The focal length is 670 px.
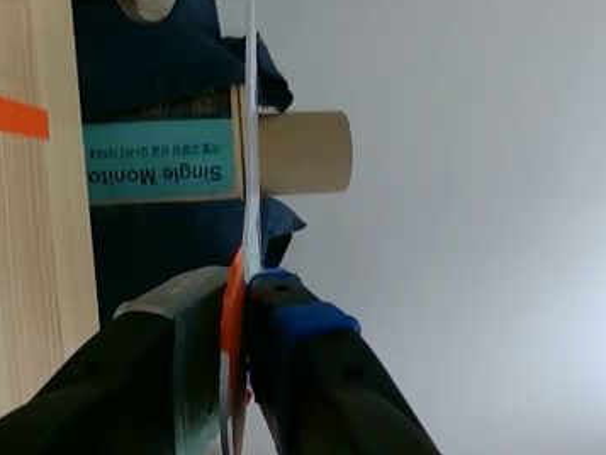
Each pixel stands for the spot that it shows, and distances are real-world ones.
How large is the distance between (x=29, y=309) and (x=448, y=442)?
1738 mm

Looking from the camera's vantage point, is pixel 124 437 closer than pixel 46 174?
Yes

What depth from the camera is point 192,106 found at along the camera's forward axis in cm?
56.5

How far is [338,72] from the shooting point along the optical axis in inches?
40.98

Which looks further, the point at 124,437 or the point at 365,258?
the point at 365,258

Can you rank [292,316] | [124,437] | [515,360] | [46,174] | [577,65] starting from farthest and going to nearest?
[515,360] > [577,65] > [46,174] > [292,316] > [124,437]

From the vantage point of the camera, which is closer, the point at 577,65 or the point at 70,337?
the point at 70,337

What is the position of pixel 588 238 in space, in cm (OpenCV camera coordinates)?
(55.5, 2.2, 128.7)

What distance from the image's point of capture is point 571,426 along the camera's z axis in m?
1.83

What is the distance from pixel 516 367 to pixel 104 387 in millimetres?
1665

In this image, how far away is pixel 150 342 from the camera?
0.09 m

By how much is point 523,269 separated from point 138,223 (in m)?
1.01

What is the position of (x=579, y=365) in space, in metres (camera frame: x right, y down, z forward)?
(0.680, 0.340, 1.602)

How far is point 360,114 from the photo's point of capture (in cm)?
109.6

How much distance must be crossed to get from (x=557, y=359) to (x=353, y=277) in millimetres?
589

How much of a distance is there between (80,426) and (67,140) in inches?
16.59

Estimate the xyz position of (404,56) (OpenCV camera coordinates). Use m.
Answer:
(0.154, -0.256, 1.020)

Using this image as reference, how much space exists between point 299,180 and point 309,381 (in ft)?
1.73

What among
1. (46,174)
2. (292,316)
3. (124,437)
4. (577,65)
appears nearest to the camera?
(124,437)

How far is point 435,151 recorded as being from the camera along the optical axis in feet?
3.76

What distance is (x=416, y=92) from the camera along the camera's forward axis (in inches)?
41.91

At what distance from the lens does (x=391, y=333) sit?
1.53 meters

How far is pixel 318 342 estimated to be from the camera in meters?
0.10
